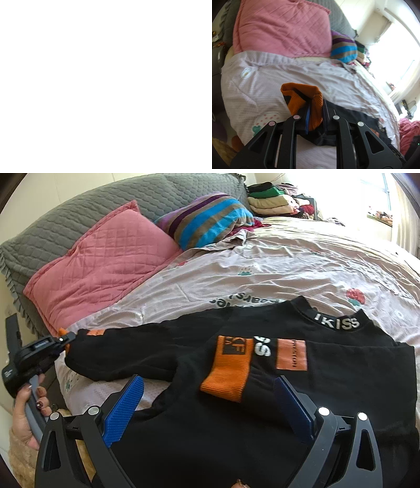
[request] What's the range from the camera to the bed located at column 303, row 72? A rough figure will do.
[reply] 29 cm
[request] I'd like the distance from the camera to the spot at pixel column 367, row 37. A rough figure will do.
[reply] 202 cm
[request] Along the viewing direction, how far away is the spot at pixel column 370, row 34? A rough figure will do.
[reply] 192 cm
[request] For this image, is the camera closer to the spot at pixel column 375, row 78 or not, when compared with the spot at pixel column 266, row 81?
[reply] no
